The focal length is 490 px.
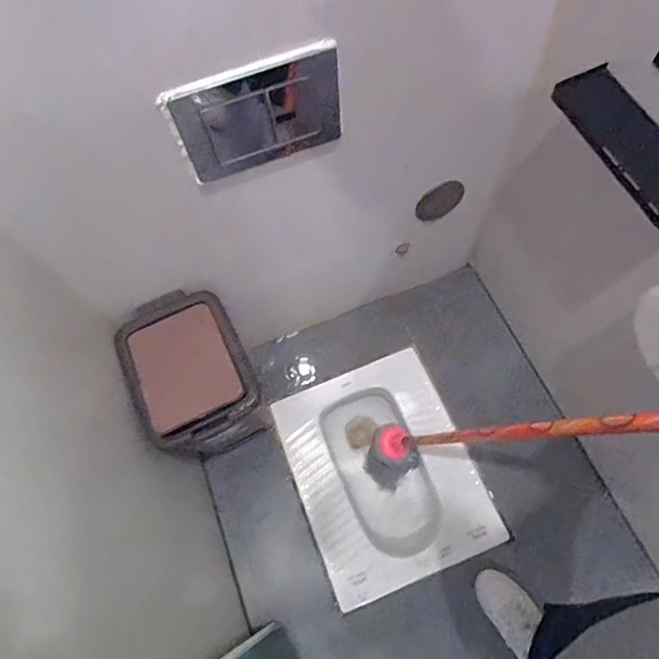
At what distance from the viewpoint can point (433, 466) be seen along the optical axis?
1163mm

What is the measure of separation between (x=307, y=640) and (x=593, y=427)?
2.565 ft

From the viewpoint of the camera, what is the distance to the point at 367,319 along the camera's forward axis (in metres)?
1.263

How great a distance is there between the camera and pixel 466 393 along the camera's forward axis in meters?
1.243

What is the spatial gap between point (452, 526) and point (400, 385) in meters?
0.346

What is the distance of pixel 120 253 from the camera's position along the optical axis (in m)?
1.010

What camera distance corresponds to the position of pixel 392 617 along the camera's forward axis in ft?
3.392

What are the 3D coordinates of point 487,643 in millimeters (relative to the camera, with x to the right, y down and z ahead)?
(322, 640, 991)

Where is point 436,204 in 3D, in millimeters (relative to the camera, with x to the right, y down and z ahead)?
(227, -264, 1029)

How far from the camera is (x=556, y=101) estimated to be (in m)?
0.668

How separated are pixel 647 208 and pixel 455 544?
810 mm

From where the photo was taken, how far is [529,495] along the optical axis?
110.9 cm

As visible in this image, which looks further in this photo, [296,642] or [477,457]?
[477,457]

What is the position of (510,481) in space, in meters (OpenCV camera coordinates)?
(0.419, 0.351, 1.125)

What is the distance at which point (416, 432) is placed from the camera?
1.207m

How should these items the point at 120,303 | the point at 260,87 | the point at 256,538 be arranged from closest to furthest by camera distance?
the point at 260,87 → the point at 120,303 → the point at 256,538

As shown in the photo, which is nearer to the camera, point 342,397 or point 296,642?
point 296,642

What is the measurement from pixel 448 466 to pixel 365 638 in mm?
408

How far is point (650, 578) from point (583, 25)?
1029mm

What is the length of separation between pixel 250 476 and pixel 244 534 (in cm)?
13.3

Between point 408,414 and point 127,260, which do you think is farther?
point 408,414

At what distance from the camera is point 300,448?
3.828 ft

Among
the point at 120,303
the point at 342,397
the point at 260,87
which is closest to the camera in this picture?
the point at 260,87
